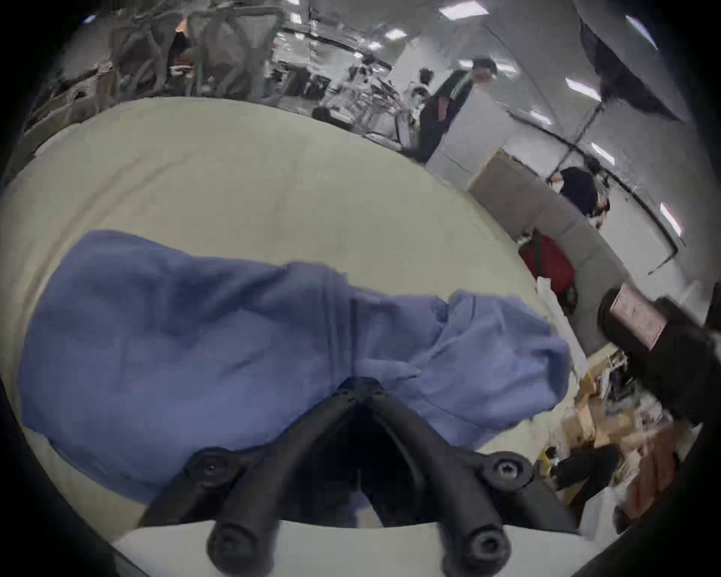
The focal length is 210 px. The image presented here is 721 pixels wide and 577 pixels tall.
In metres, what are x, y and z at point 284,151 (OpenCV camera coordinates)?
(-0.123, -0.222, 0.286)

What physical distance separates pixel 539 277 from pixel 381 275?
0.742 metres

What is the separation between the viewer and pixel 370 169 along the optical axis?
16.12 inches

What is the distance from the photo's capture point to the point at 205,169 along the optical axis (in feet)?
0.568

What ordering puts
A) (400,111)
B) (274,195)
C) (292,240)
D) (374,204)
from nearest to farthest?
(292,240) → (274,195) → (374,204) → (400,111)

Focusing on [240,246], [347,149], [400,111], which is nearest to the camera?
[240,246]

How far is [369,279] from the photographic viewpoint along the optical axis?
178 mm

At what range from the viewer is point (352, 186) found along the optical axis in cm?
29.8

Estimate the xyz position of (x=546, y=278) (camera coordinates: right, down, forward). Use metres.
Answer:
(0.657, -0.036, 0.572)

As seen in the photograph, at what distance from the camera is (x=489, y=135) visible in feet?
7.364

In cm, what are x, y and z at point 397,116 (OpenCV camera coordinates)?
(48.2, -226.4, 218.3)

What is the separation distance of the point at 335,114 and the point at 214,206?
3588mm

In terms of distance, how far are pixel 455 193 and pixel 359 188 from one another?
676 mm

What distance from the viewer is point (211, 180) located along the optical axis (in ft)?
0.549

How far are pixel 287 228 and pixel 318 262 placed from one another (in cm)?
4.3

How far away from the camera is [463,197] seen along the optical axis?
816 millimetres

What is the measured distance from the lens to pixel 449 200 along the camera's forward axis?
61.5 cm

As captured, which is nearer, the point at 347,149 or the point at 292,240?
the point at 292,240

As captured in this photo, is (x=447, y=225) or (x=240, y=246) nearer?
(x=240, y=246)

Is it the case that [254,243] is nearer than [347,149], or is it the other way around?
[254,243]

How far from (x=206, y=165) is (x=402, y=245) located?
0.255 m

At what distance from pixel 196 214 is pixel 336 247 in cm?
12.7

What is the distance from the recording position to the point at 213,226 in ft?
0.447
